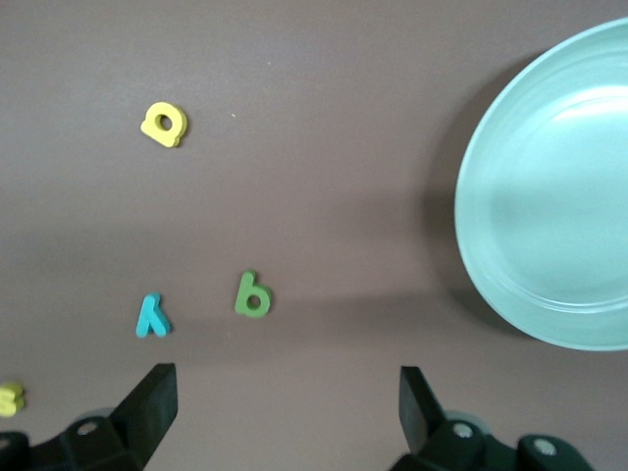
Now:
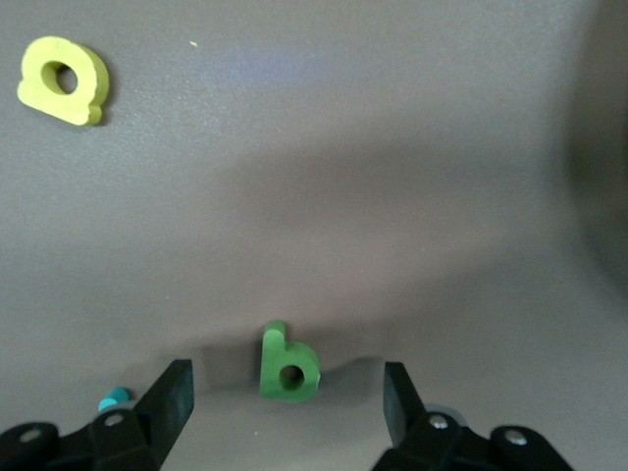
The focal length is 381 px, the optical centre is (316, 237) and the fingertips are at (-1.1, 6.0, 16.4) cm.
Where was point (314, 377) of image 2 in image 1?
[266, 304]
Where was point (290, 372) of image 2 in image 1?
[253, 299]
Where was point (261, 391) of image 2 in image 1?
[235, 309]
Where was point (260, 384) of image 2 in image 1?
[235, 305]
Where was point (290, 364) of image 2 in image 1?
[254, 294]
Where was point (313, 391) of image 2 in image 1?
[265, 311]
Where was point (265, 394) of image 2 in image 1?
[237, 311]
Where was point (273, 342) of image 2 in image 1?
[246, 280]
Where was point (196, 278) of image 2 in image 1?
[212, 237]
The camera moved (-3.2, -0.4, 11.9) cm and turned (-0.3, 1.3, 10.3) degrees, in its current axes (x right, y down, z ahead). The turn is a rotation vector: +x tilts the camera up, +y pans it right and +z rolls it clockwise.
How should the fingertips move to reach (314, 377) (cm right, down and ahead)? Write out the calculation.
Same point in image 1: (266, 304)
Lens distortion: small
Corrected for the turn = (266, 304) rotated by (0.3, -1.3, -10.3) degrees = (270, 311)
Disparity in y = 311 - 377 = -66 px
Pixels from centre = 311 - 237 = 74 px
Depth = (focal length * move down - pixels from centre * move ahead) / disparity = (381 * (-0.4) - 74 * 11.9) / (-66) = (-152.4 - 880.6) / (-66) = -1033 / (-66) = 15.7 cm
Right of the camera = (x - centre x) * depth / focal length = (314 - 316) * 15.7 / 381 = -0.1 cm
Down from the camera = (y - centre y) * depth / focal length = (377 - 237) * 15.7 / 381 = 5.8 cm
From the fingertips = (right, down, depth) - fingertips = (-0.1, 5.8, 15.7) - (-1.1, 6.0, 16.4) = (1.0, -0.2, -0.7) cm
Between the fingers? yes
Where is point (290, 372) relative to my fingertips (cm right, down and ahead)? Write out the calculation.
Same point in image 1: (253, 299)
Lens distortion: small
Corrected for the turn = (253, 299) rotated by (0.3, -1.3, -10.3) degrees = (256, 308)
Disparity in y = 308 - 372 = -64 px
Pixels from centre = 308 - 237 = 71 px
Depth = (focal length * move down - pixels from centre * move ahead) / disparity = (381 * (-0.4) - 71 * 11.9) / (-64) = (-152.4 - 844.9) / (-64) = -997.3 / (-64) = 15.6 cm
Right of the camera = (x - centre x) * depth / focal length = (290 - 316) * 15.6 / 381 = -1.1 cm
Down from the camera = (y - centre y) * depth / focal length = (372 - 237) * 15.6 / 381 = 5.5 cm
From the fingertips = (right, down, depth) - fingertips = (-1.1, 5.5, 15.6) - (-1.1, 6.0, 16.4) = (0.0, -0.5, -0.8) cm
Between the fingers? yes
